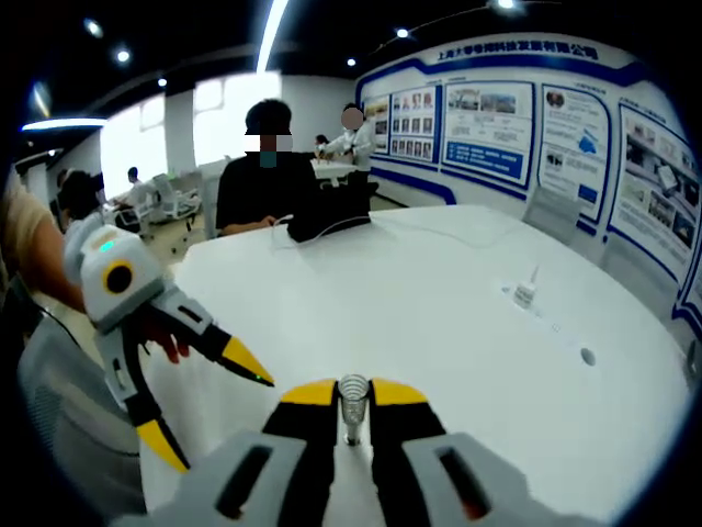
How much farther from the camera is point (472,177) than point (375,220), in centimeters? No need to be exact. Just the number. 148
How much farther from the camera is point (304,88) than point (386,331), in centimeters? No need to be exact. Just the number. 301
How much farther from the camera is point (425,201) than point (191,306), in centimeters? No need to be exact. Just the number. 283
